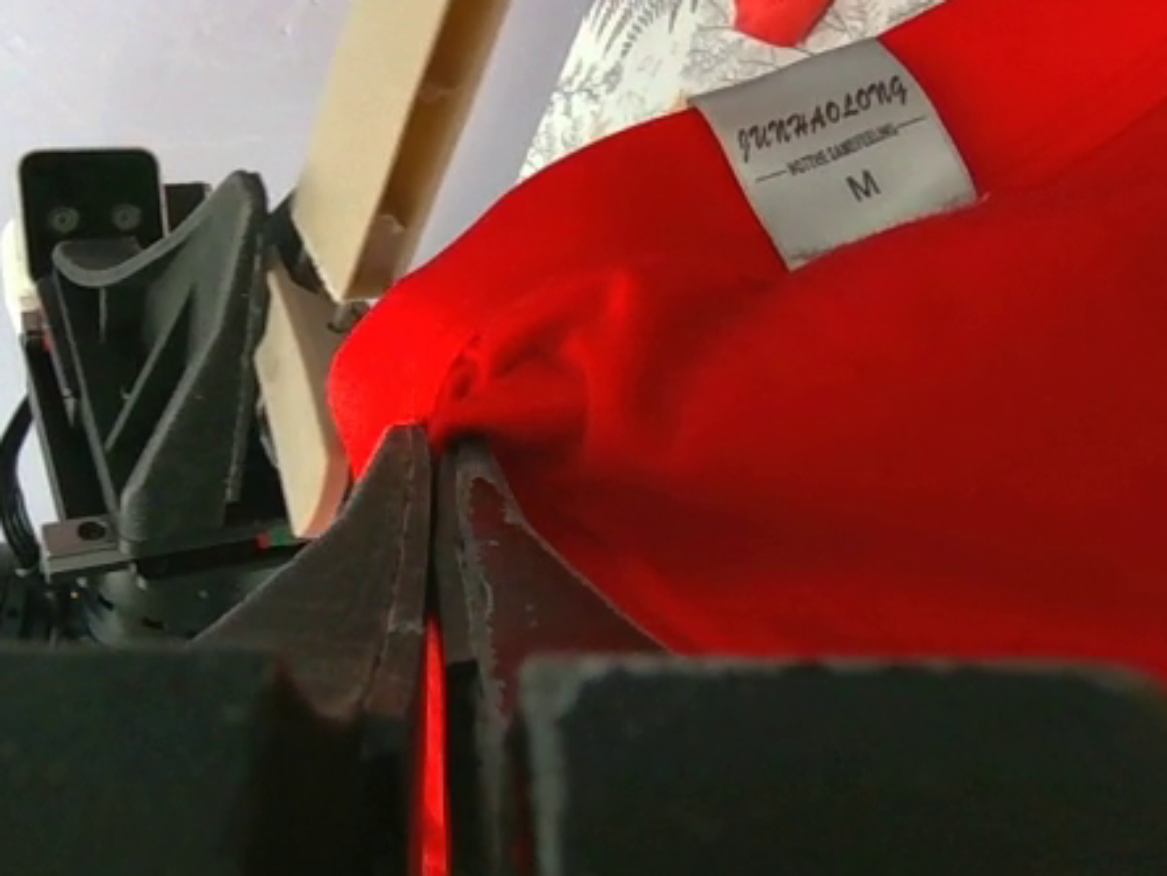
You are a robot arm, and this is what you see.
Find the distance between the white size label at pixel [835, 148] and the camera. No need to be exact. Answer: 0.16 metres
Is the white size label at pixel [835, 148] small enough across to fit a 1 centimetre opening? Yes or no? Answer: no
